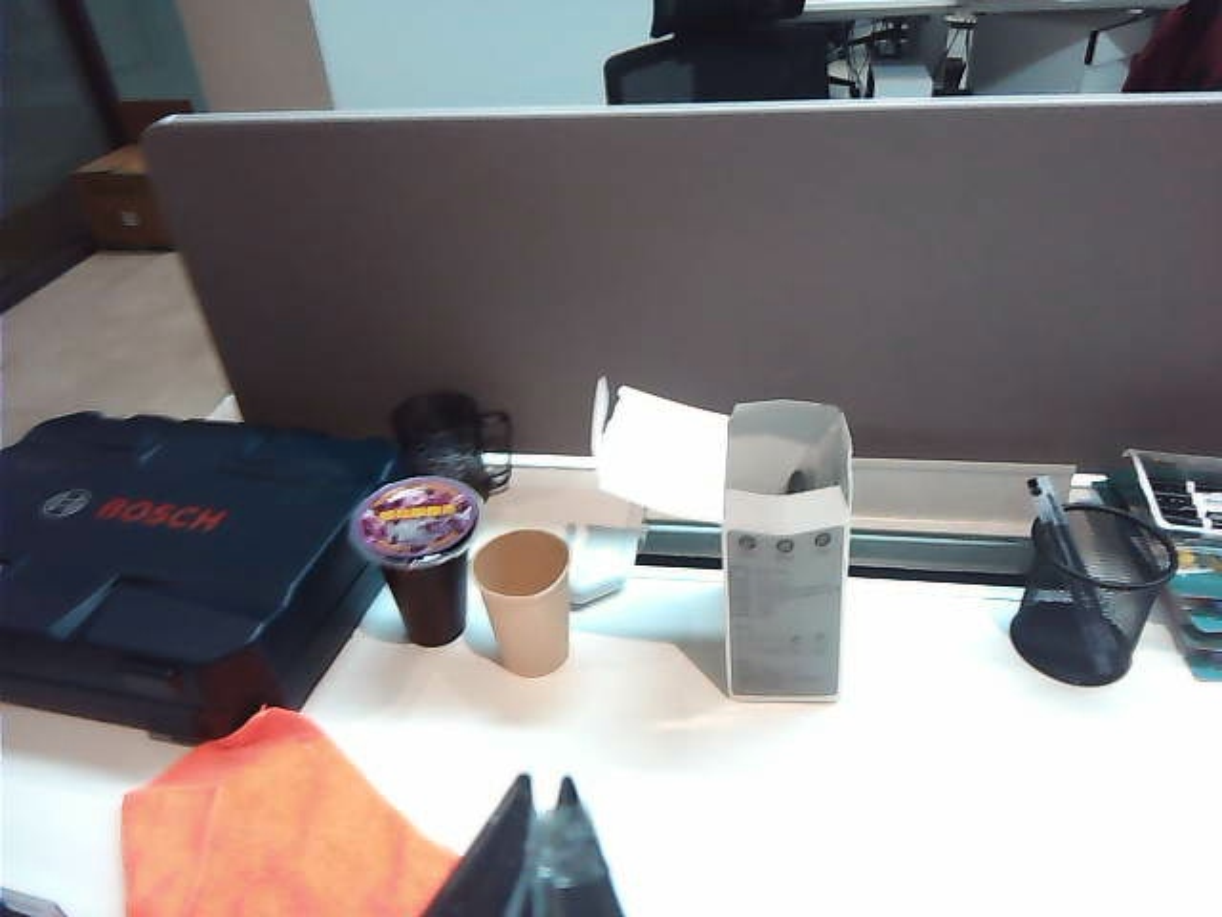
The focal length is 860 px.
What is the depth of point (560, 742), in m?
0.610
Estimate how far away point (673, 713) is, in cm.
62.3
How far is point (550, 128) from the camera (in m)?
0.675
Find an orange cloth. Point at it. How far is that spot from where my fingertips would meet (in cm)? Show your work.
Where the fingertips would meet: at (542, 808), depth: about 9.5 cm
Orange cloth: at (277, 822), depth: about 56.1 cm
Ahead = object depth - fingertip depth = 56.1 - 9.5 = 46.6 cm
Right of the fingertips: about -21.6 cm
Down from the fingertips: about 19.5 cm
Total distance = sqrt(ahead^2 + right^2 + down^2) = sqrt(46.6^2 + (-21.6)^2 + 19.5^2) = 54.9 cm
